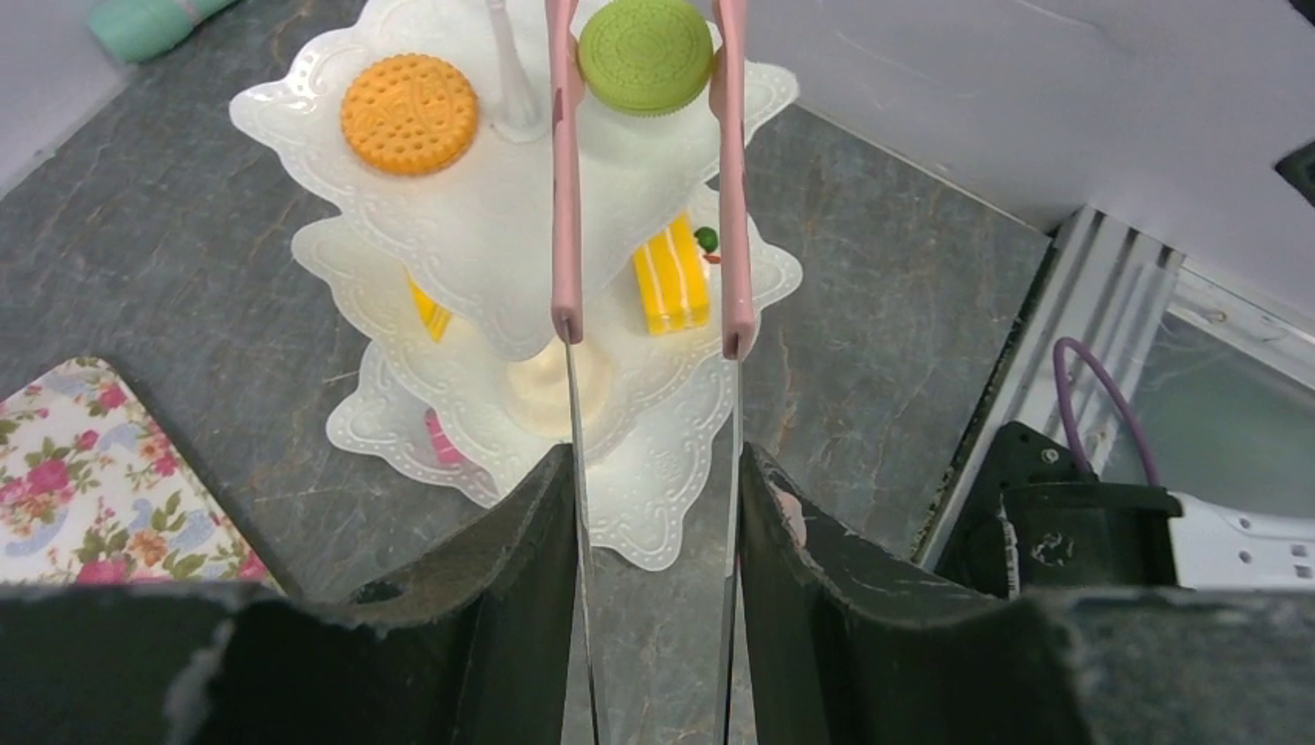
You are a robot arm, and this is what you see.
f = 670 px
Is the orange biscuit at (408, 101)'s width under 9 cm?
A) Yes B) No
A

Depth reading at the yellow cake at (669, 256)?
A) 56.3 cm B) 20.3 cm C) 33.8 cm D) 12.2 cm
C

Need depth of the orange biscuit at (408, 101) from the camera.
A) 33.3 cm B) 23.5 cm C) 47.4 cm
B

